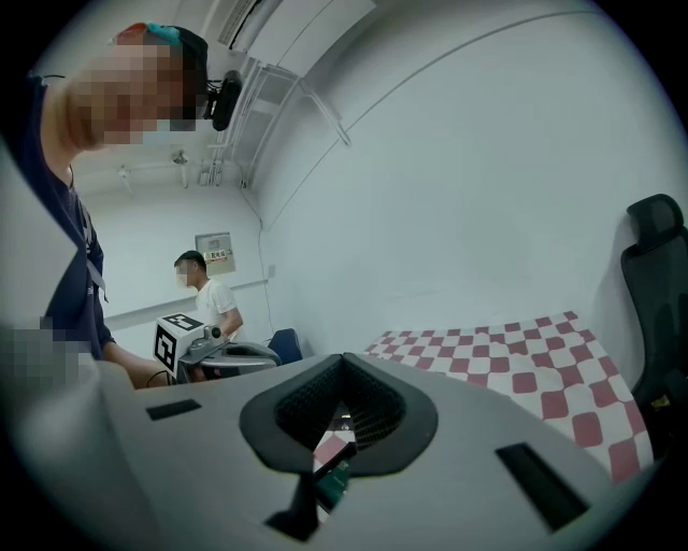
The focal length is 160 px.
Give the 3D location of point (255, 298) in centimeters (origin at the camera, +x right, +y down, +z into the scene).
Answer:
(-117.8, 33.2, 198.0)

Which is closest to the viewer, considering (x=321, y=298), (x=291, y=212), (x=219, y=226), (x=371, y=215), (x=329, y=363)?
(x=329, y=363)

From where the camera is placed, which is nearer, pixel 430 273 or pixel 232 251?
pixel 430 273

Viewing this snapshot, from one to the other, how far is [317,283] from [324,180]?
864 mm

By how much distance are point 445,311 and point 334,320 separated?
884 millimetres

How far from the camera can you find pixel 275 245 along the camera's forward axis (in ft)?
6.37

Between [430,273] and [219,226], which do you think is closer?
[430,273]

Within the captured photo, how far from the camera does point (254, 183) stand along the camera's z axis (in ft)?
6.93

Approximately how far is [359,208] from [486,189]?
693mm

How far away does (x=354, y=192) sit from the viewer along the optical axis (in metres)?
0.98

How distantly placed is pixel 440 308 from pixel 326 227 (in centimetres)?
95.1

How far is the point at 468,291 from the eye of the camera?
2.094ft

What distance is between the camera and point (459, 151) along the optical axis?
537 mm

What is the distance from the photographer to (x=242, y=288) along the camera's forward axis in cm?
190.5

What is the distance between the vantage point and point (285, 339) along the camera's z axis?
157.0 centimetres

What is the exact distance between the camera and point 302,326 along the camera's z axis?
179.6 centimetres

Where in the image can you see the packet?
[331,488]

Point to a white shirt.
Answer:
[206, 296]

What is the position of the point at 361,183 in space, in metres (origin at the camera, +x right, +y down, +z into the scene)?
(0.107, -0.560, 0.933)
